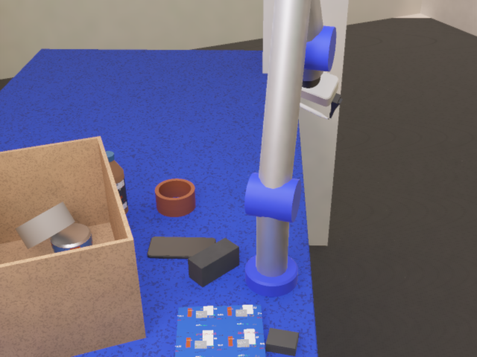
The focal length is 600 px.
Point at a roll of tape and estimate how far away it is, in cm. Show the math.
Pixel: (175, 204)
Endpoints: (156, 199), (194, 196)
Apparent size = sqrt((194 - 156)^2 + (199 - 196)^2) = 38 px
Real size: about 8.9 cm
Distance from the camera = focal length * real size / apparent size = 600 * 8.9 / 38 = 140.5 cm
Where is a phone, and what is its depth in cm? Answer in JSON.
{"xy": [177, 247], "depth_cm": 127.8}
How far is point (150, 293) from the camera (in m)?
1.169
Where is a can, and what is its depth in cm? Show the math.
Pixel: (71, 238)
Endpoints: (51, 240), (90, 232)
Apparent size = sqrt((90 - 51)^2 + (240 - 232)^2) = 40 px
Real size: about 8.2 cm
Distance from the camera = focal length * real size / apparent size = 600 * 8.2 / 40 = 123.0 cm
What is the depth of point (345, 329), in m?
2.132
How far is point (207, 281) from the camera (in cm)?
118.4
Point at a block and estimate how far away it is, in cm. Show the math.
Pixel: (282, 341)
Endpoints: (267, 339), (296, 344)
Apparent size = sqrt((296 - 267)^2 + (344 - 339)^2) = 29 px
Real size: about 5.1 cm
Distance from the camera = focal length * real size / apparent size = 600 * 5.1 / 29 = 105.5 cm
